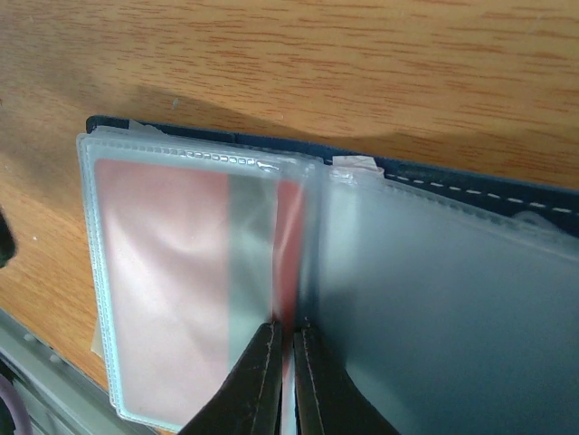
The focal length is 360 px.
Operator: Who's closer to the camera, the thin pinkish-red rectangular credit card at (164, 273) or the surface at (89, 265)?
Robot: thin pinkish-red rectangular credit card at (164, 273)
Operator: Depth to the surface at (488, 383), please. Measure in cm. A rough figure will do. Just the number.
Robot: 7
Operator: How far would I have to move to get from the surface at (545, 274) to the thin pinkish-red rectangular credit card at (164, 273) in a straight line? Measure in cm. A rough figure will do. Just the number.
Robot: 9
